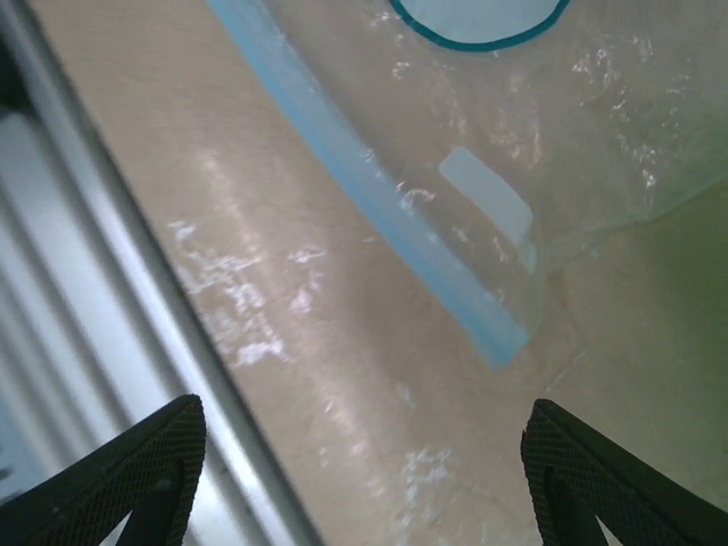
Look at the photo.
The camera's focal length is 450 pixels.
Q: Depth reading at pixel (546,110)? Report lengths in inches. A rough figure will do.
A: About 6 inches
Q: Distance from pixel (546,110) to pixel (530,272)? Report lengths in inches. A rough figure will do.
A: About 2 inches
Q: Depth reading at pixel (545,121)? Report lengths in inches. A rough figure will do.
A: About 6 inches
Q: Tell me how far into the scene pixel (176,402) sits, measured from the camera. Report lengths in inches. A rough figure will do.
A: About 3 inches
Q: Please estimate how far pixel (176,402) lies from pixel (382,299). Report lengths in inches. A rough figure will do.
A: About 4 inches
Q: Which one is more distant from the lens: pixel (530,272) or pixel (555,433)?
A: Pixel (530,272)
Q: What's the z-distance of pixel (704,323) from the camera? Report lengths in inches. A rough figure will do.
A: About 6 inches
